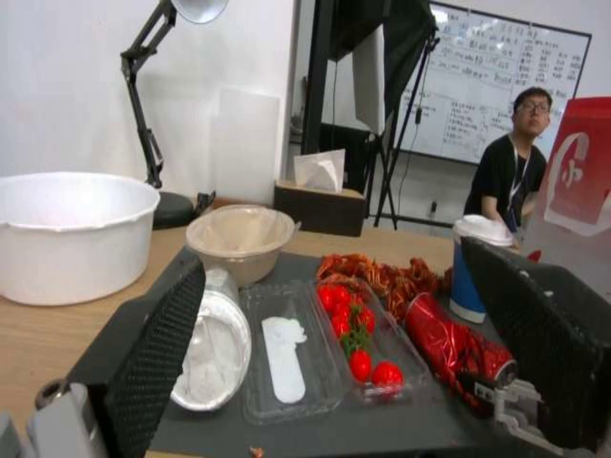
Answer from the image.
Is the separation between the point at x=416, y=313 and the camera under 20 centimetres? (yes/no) No.
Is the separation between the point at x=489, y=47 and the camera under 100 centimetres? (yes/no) No.
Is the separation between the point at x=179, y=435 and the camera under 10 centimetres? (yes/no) No.
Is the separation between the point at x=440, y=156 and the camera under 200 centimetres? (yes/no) No.
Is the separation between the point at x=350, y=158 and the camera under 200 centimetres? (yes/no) No.
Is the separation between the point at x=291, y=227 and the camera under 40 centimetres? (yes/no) No.
